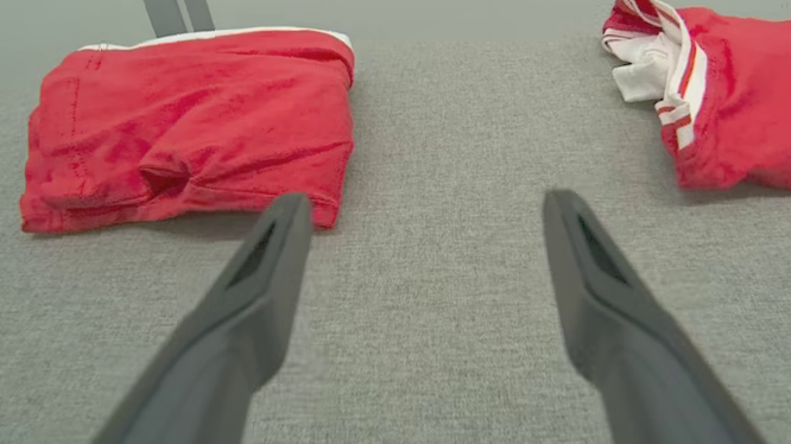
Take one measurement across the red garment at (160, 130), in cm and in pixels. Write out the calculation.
Real size ≈ 15.8 cm
Opposite edges: (28, 133), (350, 127)
Apparent size = √((350 − 28)² + (133 − 127)²) = 322 px
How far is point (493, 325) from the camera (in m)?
0.214
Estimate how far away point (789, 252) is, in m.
0.230
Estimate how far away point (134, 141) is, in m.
0.266
